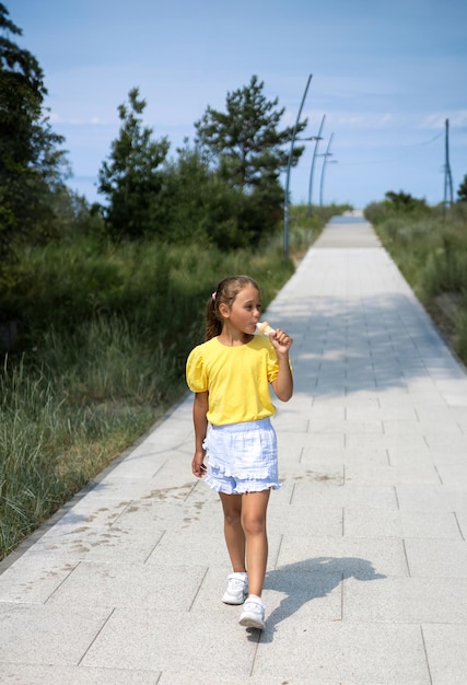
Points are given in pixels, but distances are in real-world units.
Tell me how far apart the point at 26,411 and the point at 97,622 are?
3.83 meters

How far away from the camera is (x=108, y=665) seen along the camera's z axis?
3539mm

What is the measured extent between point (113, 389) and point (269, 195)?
30.7 meters

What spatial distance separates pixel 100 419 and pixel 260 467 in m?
4.05

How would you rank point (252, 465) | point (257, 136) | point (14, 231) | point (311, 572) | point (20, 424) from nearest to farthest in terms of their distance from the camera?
point (252, 465), point (311, 572), point (20, 424), point (14, 231), point (257, 136)

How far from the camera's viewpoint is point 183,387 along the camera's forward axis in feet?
32.1

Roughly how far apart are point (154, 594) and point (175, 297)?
8.51 meters

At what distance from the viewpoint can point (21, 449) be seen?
5816mm

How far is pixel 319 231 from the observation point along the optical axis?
4353 cm

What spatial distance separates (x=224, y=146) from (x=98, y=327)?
34.3 m

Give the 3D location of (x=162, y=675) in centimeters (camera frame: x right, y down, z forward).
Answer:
(-25, 115, 346)

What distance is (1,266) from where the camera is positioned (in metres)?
13.4

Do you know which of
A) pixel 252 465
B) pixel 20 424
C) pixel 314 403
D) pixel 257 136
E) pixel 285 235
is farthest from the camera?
pixel 257 136

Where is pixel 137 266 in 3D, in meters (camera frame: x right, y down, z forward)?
(-1.77, -1.39, 18.38)

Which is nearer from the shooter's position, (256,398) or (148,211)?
(256,398)

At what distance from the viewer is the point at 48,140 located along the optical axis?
15.0 metres

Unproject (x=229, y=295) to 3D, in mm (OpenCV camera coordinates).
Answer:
(-16, -175, 3773)

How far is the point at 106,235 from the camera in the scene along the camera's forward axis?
29.3 metres

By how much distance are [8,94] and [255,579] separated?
6.78 m

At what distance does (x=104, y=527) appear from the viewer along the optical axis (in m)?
5.21

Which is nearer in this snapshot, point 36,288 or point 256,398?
point 256,398

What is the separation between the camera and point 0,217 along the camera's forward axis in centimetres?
1283

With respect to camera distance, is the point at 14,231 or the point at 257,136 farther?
the point at 257,136
